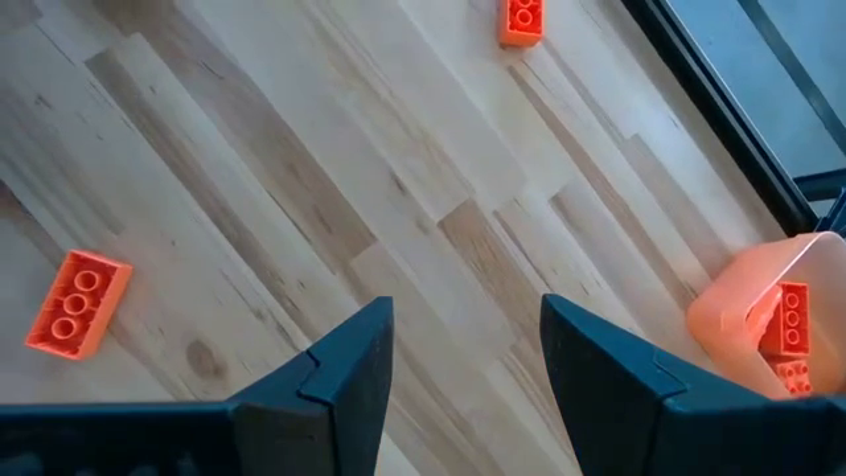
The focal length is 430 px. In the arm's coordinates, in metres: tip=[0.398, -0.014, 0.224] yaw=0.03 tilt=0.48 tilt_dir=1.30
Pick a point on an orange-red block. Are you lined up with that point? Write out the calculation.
Orange-red block: pixel (93, 278)
Spot straight below the gripper: (400, 290)
Offset right in the image ≈ -0.209 m
Offset up in the image ≈ 0.008 m
Image right, in the arm's axes = (cos(yaw), sin(yaw)) = (cos(0.03), sin(0.03)) = (1.000, 0.030)
Image up, in the arm's axes = (-sin(yaw), cos(yaw)) = (-0.030, 1.000)
Move = offset right × image right + offset up × image up = -0.209 × (1.000, 0.030) + 0.008 × (-0.030, 1.000) = (-0.209, 0.002) m
Target = tip + move = (0.398, -0.014) + (-0.209, 0.002) = (0.189, -0.012) m
Length of the move = √((-0.209)² + 0.002²) = 0.209 m
Lined up (within 0.02 m)? 0.209 ≥ 0.02, so no
